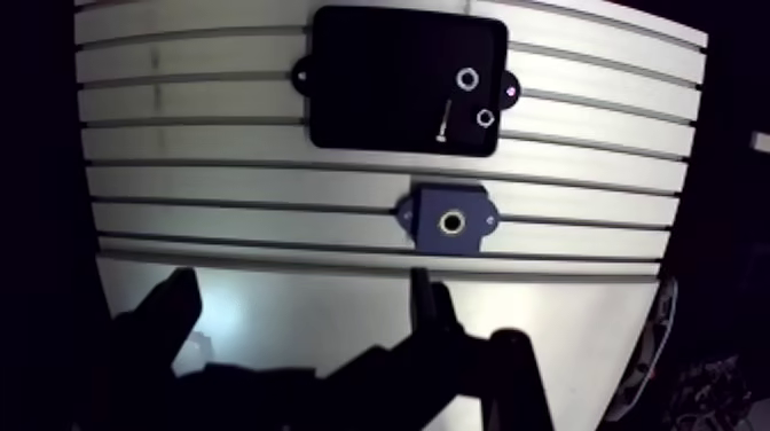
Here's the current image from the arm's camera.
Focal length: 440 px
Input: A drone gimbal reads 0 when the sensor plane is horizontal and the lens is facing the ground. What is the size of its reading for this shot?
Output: around 22°
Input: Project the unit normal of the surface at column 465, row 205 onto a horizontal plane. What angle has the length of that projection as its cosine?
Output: around 86°
